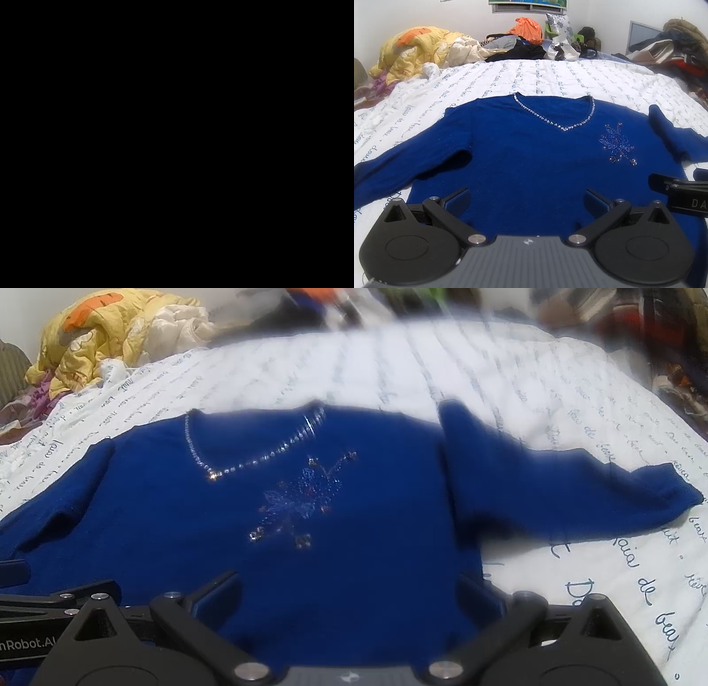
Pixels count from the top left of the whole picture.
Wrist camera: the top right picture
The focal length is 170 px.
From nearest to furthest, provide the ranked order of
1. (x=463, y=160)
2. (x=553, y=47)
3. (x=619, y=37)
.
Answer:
(x=463, y=160)
(x=553, y=47)
(x=619, y=37)

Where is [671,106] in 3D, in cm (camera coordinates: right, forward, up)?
(47.0, 41.8, 13.0)

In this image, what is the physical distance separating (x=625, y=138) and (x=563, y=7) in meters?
2.769

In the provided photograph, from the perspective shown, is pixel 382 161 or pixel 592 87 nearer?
pixel 382 161

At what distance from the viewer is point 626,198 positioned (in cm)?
17.7

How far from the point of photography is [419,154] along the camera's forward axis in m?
0.228

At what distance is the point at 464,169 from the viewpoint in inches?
8.39

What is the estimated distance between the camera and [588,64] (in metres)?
0.709

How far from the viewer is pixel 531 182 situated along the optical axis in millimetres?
201

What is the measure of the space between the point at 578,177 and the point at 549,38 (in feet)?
8.351

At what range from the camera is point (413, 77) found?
614 mm

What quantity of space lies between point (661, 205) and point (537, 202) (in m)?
0.130

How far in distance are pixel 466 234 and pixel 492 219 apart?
107 millimetres

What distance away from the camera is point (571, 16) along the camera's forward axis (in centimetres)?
217.4

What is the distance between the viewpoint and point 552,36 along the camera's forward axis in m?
2.128

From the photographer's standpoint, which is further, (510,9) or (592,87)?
(510,9)

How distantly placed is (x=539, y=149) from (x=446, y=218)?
0.187 meters

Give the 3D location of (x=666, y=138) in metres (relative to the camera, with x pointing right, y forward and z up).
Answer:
(0.259, 0.254, 0.014)

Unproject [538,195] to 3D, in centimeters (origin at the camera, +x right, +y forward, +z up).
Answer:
(0.9, 18.5, -5.8)

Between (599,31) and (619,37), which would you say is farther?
(599,31)

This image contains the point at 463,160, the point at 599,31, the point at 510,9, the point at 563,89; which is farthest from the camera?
the point at 599,31

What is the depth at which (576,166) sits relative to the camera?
0.220 metres

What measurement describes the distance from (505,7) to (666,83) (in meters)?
2.117
